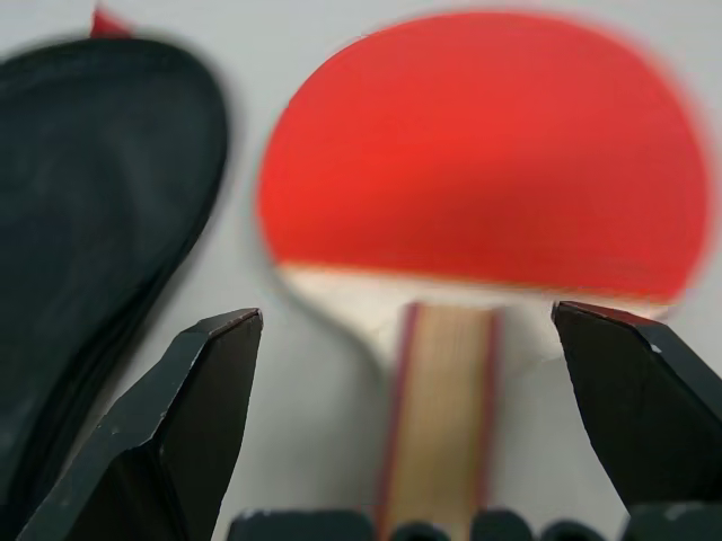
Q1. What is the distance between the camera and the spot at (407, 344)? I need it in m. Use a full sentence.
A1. Looking through the camera, the spot at (407, 344) is about 0.123 m away.

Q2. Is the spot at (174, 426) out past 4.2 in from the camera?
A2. no

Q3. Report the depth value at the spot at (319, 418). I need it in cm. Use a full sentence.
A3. The spot at (319, 418) lies at roughly 12.3 cm from the camera.

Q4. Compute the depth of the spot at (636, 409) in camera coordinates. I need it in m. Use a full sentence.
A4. The camera is separated from the spot at (636, 409) by 0.073 m.

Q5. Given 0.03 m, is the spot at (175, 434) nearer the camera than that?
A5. no

